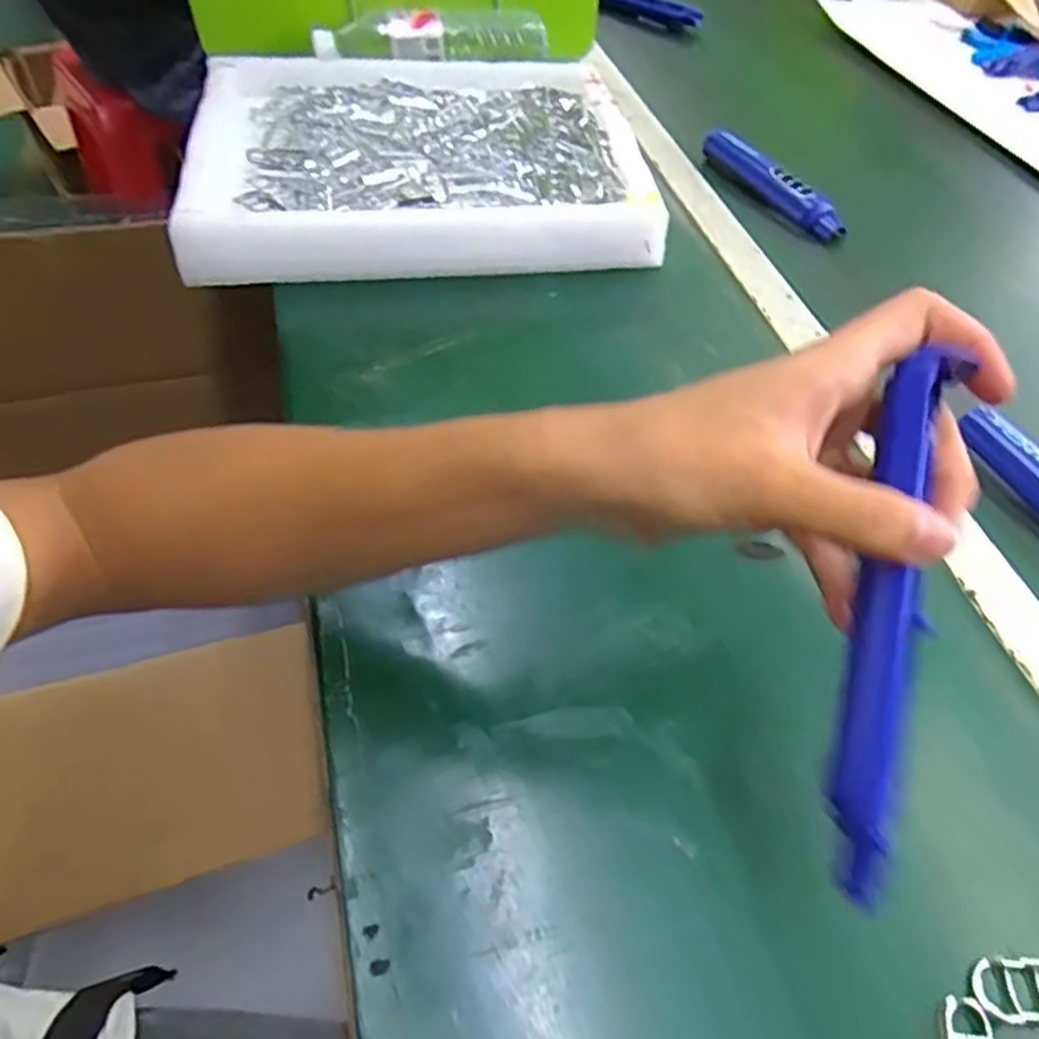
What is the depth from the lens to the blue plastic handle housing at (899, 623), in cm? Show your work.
Edge pixels: (935, 345), (842, 890)
Real span parallel to the image plane ≈ 17.8 cm
Apparent span = sqrt((935 - 842)^2 + (890 - 345)^2) = 553 px
Focal length ≈ 750 px
Distance from the camera = focal length * real span / apparent span = 750 * 17.8 / 553 = 24.1 cm
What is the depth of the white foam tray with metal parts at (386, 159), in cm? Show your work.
Edge pixels: (170, 212), (668, 212)
Real span parallel to the image plane ≈ 41.9 cm
Apparent span = 668 - 170 = 498 px
Distance from the camera = focal length * real span / apparent span = 750 * 41.9 / 498 = 63.1 cm
